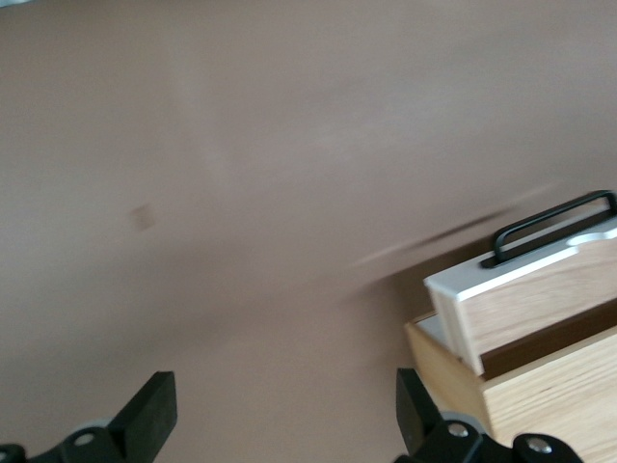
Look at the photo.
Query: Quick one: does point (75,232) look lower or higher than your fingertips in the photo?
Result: Higher
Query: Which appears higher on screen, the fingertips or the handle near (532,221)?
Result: The handle near (532,221)
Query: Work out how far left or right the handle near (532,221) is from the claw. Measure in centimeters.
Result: 26 centimeters right
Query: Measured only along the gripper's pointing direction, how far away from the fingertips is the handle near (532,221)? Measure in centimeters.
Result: About 26 centimeters
